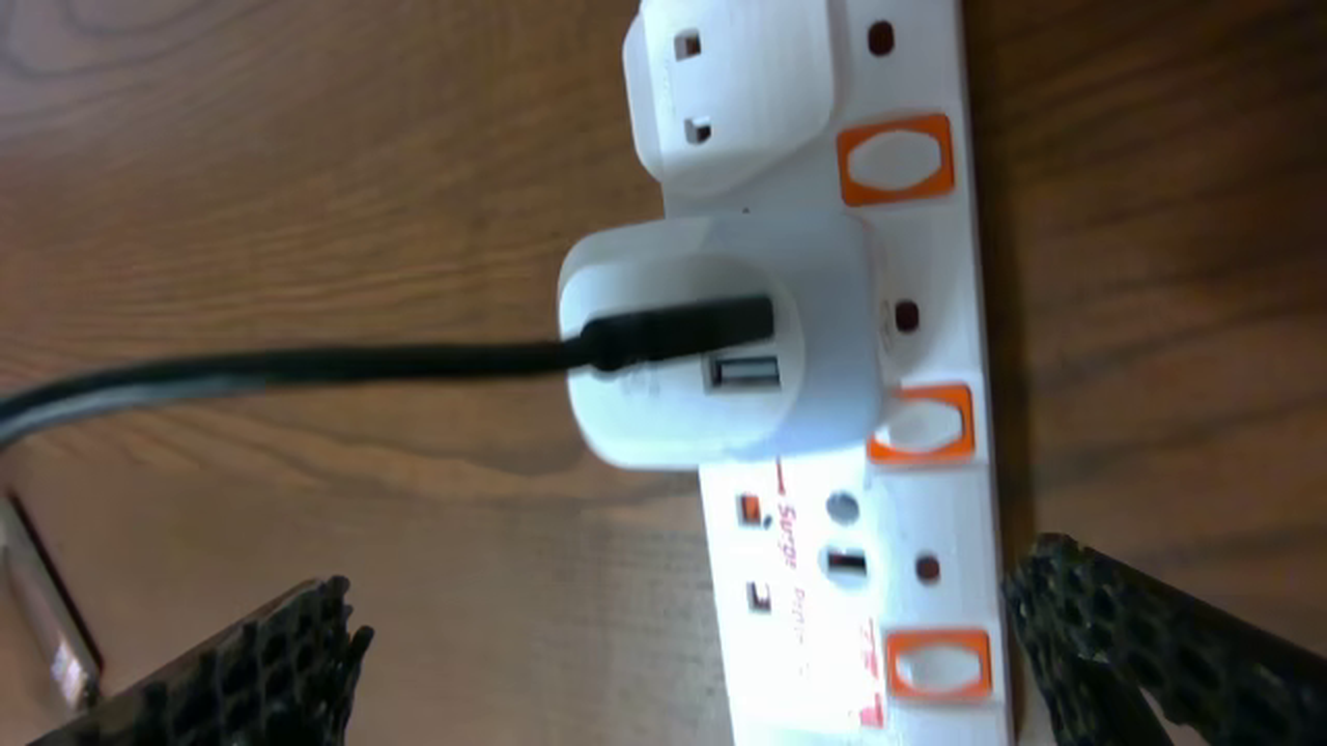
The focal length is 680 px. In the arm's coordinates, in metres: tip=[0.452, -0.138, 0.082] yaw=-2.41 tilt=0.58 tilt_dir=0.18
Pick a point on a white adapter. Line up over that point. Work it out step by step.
White adapter: pixel (780, 396)
Going straight down, the gripper lands at: (801, 489)
Gap right in the picture ≈ 0.006 m (as if seen from straight overhead; perspective puts the point's pixel left of the landing spot)
Gap up in the picture ≈ 0.027 m
Picture right, in the arm's axes = (cos(yaw), sin(yaw)) = (cos(-2.41), sin(-2.41)) = (-0.744, -0.668)
Picture up, in the arm's axes = (-sin(yaw), cos(yaw)) = (0.668, -0.744)
Move = gap right · picture right + gap up · picture up = 0.006 · (-0.744, -0.668) + 0.027 · (0.668, -0.744) = (0.014, -0.024) m
Target = tip + move = (0.452, -0.138) + (0.014, -0.024) = (0.466, -0.162) m
Length of the move = √(0.014² + (-0.024)²) = 0.028 m
Lined up to begin with (within 0.02 m)? 0.028 ≥ 0.02, so no
